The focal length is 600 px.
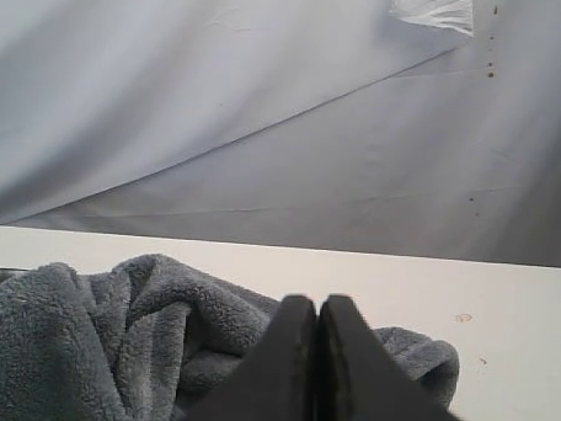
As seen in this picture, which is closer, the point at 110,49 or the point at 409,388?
the point at 409,388

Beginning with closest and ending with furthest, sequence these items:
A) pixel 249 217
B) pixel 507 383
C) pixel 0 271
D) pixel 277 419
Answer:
pixel 277 419 < pixel 507 383 < pixel 0 271 < pixel 249 217

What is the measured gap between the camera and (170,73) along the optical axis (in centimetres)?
124.1

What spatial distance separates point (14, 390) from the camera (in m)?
0.361

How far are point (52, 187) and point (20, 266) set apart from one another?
701 millimetres

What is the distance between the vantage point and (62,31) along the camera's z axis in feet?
4.080

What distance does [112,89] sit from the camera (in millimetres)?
1270

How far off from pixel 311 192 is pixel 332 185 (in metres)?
0.048

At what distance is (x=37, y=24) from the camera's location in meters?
1.246

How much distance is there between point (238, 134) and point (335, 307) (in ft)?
3.855

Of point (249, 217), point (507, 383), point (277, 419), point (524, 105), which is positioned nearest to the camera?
point (277, 419)

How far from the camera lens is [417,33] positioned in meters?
1.140

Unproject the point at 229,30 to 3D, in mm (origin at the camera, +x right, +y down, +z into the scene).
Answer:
(-100, -354, 1194)

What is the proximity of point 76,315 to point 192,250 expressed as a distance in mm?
375

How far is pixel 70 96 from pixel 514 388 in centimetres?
108.6

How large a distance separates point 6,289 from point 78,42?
0.981m

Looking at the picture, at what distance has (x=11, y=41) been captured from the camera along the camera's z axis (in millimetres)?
1266

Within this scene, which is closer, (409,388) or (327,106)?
(409,388)

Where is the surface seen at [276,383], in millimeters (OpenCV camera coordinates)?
(-1, 23, 82)

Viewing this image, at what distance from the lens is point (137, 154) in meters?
1.317

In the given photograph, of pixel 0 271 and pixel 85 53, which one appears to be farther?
pixel 85 53

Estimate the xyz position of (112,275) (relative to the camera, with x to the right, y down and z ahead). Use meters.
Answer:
(-0.118, 0.046, 0.437)

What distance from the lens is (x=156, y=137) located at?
1296 millimetres
